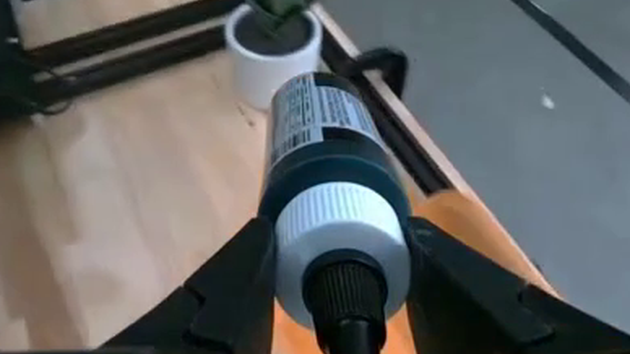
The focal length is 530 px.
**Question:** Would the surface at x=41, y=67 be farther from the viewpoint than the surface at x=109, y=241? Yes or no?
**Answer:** Yes.

